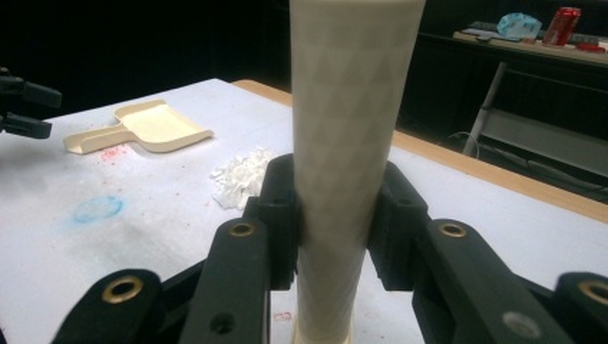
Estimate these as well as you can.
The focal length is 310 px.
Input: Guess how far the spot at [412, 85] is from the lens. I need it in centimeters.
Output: 195.6 centimetres.
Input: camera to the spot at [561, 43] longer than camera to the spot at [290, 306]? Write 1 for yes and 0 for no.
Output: 1
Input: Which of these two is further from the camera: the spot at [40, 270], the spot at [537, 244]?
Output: The spot at [537, 244].
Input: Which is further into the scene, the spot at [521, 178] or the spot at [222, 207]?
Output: The spot at [521, 178].
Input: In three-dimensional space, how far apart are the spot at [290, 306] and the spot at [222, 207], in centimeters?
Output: 15.1 centimetres.
